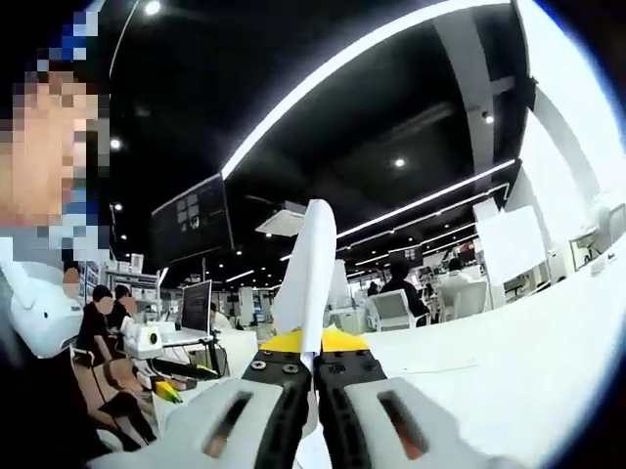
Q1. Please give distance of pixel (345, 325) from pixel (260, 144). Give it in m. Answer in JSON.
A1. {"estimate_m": 3.36}

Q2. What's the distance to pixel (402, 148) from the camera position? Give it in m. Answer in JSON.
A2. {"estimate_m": 2.68}

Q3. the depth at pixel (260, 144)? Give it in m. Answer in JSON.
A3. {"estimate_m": 2.41}

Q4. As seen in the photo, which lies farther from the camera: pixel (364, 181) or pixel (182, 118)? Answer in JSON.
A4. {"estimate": "pixel (364, 181)"}

